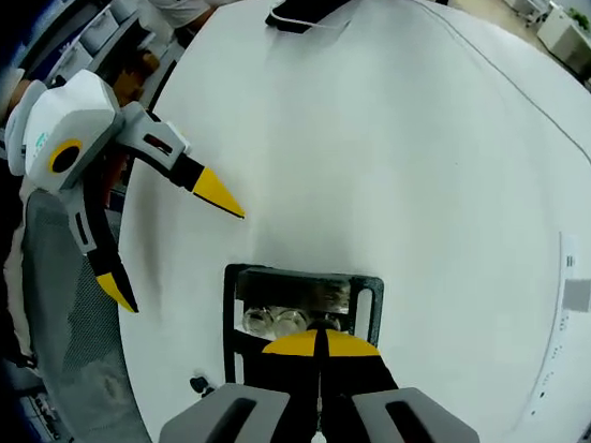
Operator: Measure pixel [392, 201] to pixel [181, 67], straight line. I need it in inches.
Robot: About 14.7 inches.
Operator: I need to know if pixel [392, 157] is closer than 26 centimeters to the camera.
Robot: Yes.
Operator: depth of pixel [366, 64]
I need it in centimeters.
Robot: About 21.2 centimeters.
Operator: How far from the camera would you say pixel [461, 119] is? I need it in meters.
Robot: About 0.181 meters.
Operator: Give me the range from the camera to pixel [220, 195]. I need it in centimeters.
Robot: About 16.3 centimeters.
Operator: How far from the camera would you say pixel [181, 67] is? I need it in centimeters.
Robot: About 27.6 centimeters.
